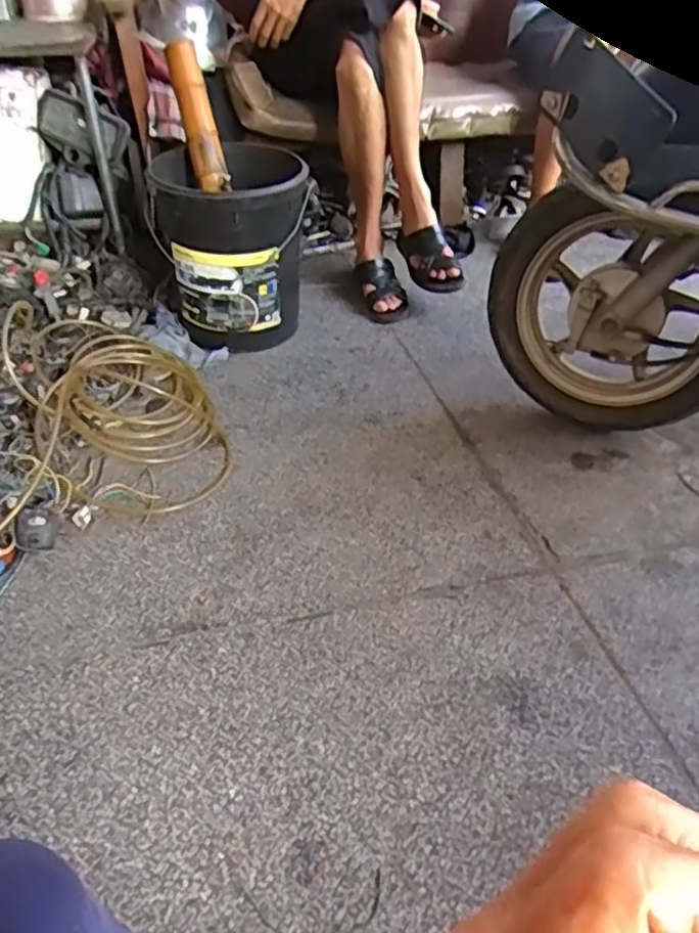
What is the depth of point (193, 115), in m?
1.446
